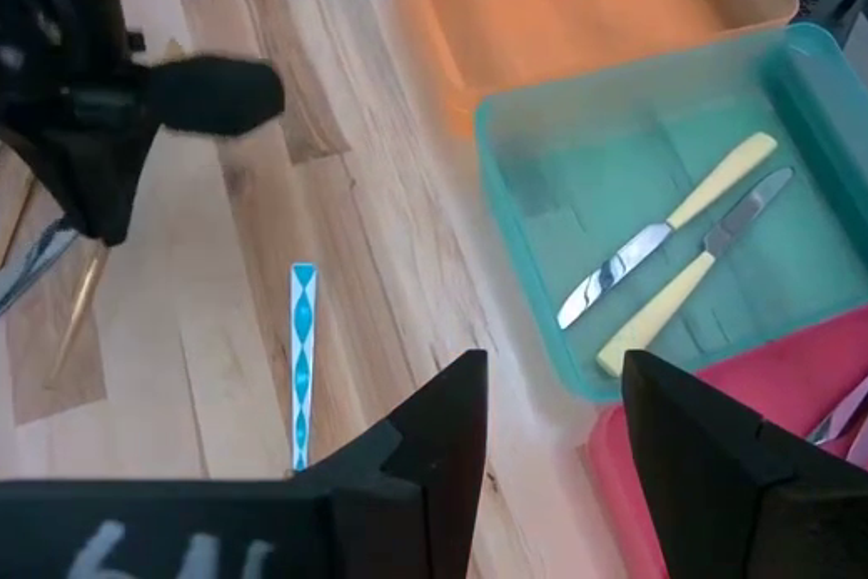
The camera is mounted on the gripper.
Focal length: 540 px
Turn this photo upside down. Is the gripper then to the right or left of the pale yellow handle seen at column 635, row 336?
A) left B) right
B) right
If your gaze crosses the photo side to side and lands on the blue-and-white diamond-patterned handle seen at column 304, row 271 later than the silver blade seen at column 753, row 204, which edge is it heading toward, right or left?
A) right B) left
B) left
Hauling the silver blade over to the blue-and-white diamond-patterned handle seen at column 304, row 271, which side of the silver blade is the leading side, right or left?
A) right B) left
B) left
